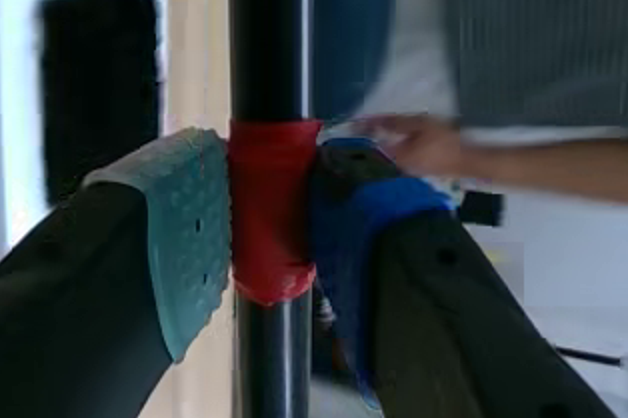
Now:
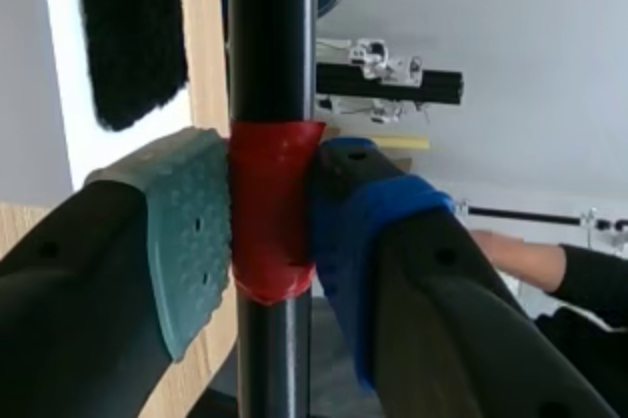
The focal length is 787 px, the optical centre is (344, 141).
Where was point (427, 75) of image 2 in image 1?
[468, 194]
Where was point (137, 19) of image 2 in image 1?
[105, 102]
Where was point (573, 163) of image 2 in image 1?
[617, 298]
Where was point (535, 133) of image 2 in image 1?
[578, 263]
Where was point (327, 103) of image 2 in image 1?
hidden
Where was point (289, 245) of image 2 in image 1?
on the gripper
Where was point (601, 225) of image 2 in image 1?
out of view
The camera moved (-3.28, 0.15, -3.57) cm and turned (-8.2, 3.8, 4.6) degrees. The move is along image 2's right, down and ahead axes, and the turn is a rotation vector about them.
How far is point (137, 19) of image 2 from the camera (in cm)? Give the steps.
Match in image 1: (105, 102)
Lens distortion: small
Without the rotation = (105, 102) rotated by (8.2, -3.8, -4.6) degrees = (35, 8)
Parallax in x = 35 − 137 = -102 px
Pixels from centre = 35 − 344 = -309 px
Depth = (focal length × move right − pixels from centre × move ahead) ÷ parallax = (787 × (-3.28) − (-309) × (-3.57)) ÷ (-102) = (-2581.36 − 1103.13) ÷ (-102) = -3684.49 ÷ (-102) = 36.1 cm
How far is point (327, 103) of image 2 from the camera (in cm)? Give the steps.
Match in image 1: hidden, so can't triangulate
Depth by eye ≈ 201.9 cm
